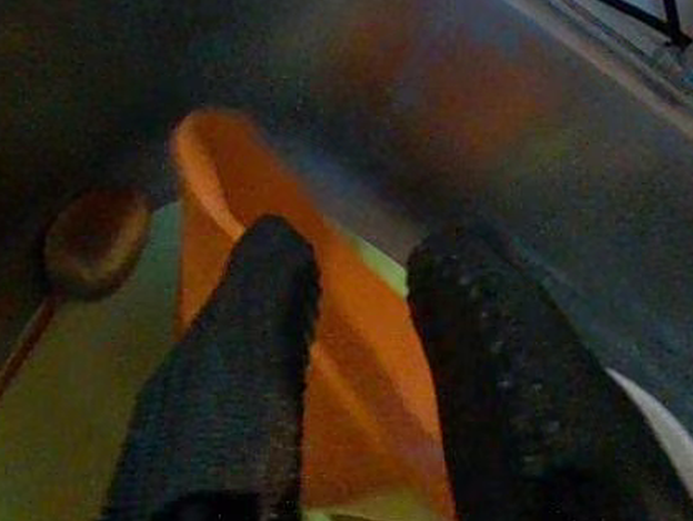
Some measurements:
In the real scene, the wooden spoon at (x=93, y=239) and the surface at (x=19, y=364) are separated by 56 mm, point to point.
From the viewpoint of this photo, the wooden spoon at (x=93, y=239) is 273 mm away.
Relative to the camera, the surface at (x=635, y=135) sits at a depth of 342 mm.
The camera's distance to the surface at (x=19, y=364) is greater than its distance to the surface at (x=536, y=407) by 190 mm.
